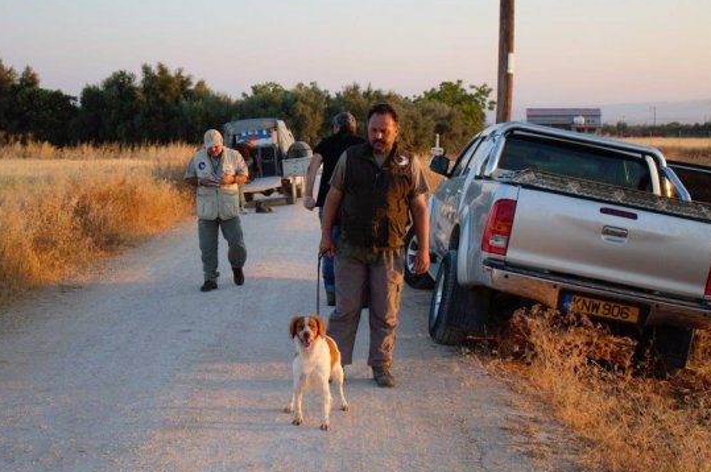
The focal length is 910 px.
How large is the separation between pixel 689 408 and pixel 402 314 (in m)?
3.30

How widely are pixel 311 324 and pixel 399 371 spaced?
5.44 feet

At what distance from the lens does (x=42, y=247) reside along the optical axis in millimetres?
12043

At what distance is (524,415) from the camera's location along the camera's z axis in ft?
20.3

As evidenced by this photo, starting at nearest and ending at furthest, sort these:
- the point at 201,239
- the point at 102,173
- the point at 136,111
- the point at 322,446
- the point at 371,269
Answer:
the point at 322,446 → the point at 371,269 → the point at 201,239 → the point at 102,173 → the point at 136,111

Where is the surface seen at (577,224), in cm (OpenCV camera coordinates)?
(170, -9, 703)

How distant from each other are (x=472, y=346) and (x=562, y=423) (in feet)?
7.44

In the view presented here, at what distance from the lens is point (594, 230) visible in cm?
702

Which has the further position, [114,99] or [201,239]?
[114,99]

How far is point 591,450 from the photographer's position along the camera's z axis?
5424 millimetres

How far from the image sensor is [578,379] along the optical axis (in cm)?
730

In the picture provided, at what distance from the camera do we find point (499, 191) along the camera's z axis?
7123 mm

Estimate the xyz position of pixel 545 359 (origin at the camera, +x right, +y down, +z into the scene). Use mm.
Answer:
(1516, 985, 7310)

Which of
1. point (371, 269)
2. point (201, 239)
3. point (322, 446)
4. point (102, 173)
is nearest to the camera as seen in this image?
point (322, 446)

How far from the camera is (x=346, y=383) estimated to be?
6969 millimetres

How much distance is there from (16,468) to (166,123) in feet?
160

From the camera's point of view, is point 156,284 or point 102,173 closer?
point 156,284

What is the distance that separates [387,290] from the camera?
6.69 m

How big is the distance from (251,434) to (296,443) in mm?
327

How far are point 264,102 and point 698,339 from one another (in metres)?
42.7

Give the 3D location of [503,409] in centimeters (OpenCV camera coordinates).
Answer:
(103, 120, 635)

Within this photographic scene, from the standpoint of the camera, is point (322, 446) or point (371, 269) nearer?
point (322, 446)

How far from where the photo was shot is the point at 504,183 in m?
7.16
